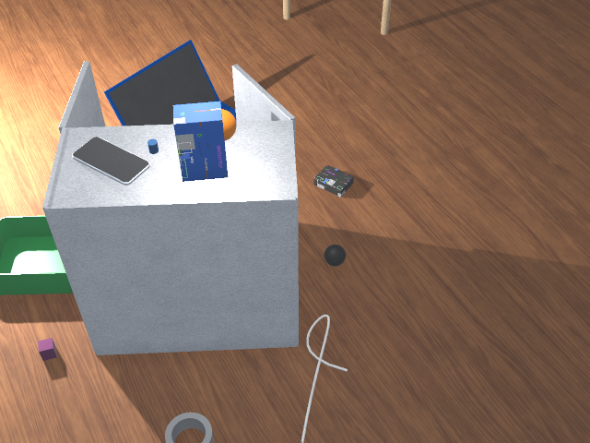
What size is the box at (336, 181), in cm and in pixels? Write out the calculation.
Actual size ≈ 10.2 cm
Edges: (319, 173), (349, 187)
Size in pixels = √((349 − 319)² + (187 − 173)²) = 33 px
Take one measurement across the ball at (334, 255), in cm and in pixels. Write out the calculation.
Actual size ≈ 6.0 cm
Edges: (327, 263), (342, 247)
Size in pixels = √((342 − 327)² + (263 − 247)²) = 22 px
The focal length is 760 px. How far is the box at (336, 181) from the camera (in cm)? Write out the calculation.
Distance from the camera = focal length × actual size / size in pixels = 760 × 10.2 / 33 = 234.9 cm
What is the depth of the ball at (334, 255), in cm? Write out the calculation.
Distance from the camera = focal length × actual size / size in pixels = 760 × 6.0 / 22 = 207.3 cm
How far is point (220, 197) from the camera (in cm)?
153.1
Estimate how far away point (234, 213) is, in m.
1.548
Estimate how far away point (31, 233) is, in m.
2.154
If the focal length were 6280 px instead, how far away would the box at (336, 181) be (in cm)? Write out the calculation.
Distance from the camera = focal length × actual size / size in pixels = 6280 × 10.2 / 33 = 1941.1 cm
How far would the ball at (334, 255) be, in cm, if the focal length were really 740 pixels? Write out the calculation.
Distance from the camera = focal length × actual size / size in pixels = 740 × 6.0 / 22 = 201.8 cm
